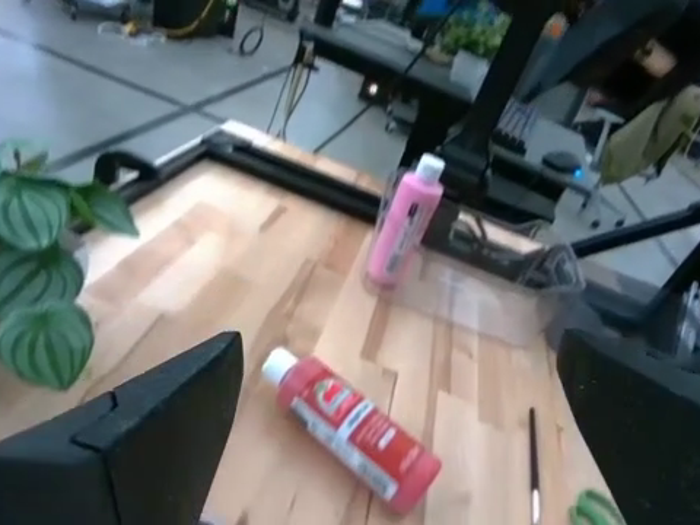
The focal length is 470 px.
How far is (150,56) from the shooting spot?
144.10 inches

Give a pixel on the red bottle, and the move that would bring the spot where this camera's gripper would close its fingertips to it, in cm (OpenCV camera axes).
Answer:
(355, 429), offset (-0.8, 10.5, 24.3)

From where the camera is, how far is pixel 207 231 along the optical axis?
0.576 m

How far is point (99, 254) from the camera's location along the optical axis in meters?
0.483

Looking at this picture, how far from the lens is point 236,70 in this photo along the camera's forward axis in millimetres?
4006

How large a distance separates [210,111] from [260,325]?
9.868ft

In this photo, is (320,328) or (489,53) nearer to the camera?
(320,328)

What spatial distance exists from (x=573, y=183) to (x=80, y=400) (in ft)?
3.376

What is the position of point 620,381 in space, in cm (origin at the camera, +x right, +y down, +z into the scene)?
(4.9, 2.1, 8.3)

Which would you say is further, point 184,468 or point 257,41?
point 257,41

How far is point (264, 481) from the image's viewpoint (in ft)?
1.126

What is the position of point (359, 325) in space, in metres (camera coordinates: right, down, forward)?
(0.011, 0.070, 0.519)

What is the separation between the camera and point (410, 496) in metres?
0.335

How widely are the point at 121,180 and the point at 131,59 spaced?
3480 millimetres

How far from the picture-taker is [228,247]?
561 mm

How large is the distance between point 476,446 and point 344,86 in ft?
13.363

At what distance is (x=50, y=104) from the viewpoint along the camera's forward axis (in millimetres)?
2600

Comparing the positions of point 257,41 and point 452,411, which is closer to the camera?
point 452,411
